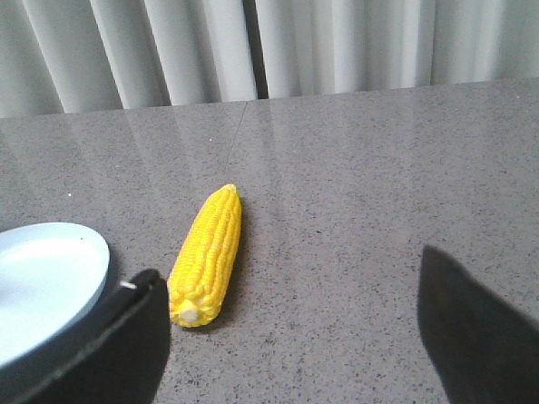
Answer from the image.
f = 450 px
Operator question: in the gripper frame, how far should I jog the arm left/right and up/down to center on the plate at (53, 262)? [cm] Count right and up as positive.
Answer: (-23.9, -16.8)
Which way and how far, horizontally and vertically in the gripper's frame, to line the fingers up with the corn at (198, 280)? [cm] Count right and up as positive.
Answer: (-7.4, -12.9)
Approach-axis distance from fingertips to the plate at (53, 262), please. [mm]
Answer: 291
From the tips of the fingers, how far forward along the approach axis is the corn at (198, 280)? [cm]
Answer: 20.1
